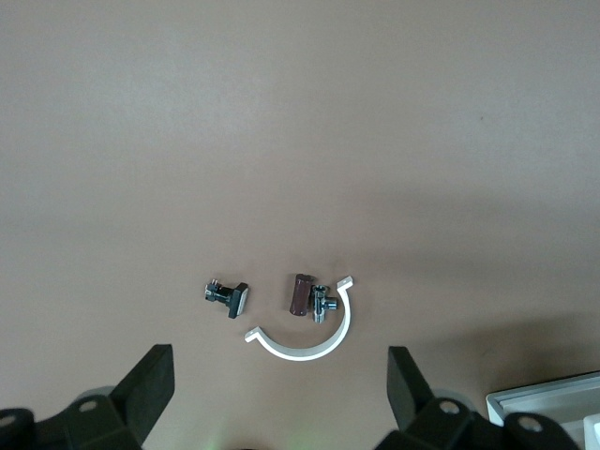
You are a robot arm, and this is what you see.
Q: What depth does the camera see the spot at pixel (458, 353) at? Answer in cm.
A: I'd estimate 61.1cm.
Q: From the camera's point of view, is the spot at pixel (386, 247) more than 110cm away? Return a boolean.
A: false
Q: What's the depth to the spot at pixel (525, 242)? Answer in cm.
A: About 56.5cm.
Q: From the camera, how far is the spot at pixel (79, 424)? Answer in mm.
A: That's 96mm.
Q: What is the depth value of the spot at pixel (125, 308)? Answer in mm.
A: 604mm, roughly.
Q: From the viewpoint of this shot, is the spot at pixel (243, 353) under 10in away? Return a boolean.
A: false
